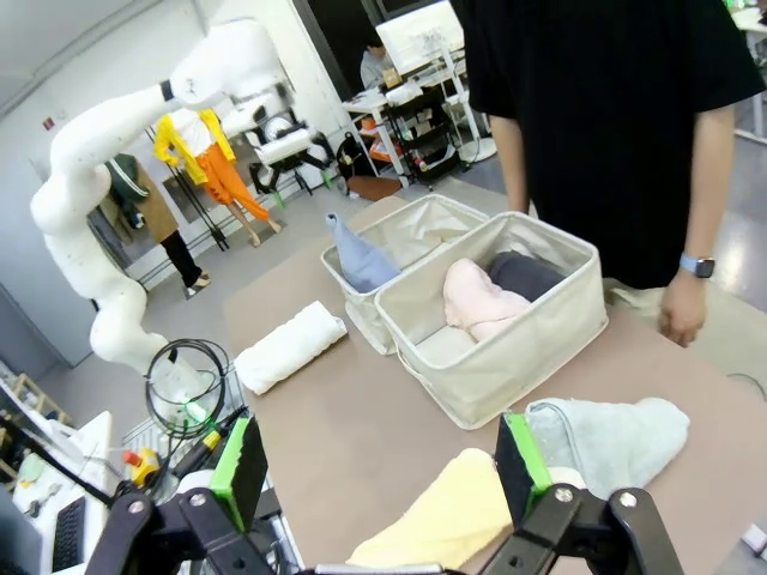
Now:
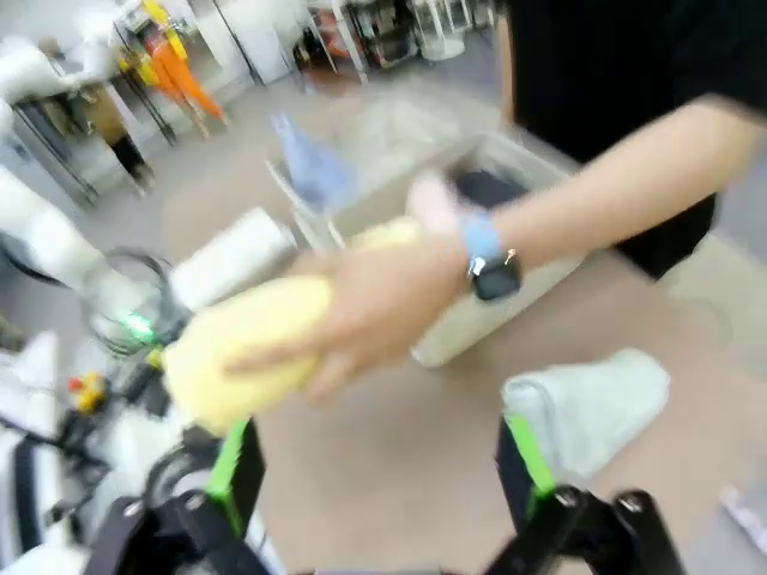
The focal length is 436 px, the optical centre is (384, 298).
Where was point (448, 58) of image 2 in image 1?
[484, 158]
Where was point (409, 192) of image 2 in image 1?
[446, 274]
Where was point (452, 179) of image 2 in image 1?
[486, 259]
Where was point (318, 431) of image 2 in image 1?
[365, 488]
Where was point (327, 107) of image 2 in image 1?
[371, 205]
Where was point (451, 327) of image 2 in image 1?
[486, 386]
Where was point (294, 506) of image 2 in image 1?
[340, 555]
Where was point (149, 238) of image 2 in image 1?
[199, 333]
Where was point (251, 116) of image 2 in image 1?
[297, 220]
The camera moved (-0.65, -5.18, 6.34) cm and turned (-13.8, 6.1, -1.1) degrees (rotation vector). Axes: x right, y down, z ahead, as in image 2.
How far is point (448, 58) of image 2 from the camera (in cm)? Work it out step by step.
Same point in image 1: (484, 158)
Lens distortion: too large to triangulate
Depth by eye ~ 296.2 cm
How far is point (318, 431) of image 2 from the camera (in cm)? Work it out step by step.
Same point in image 1: (365, 488)
Lens distortion: too large to triangulate
Depth by eye ~ 54.4 cm
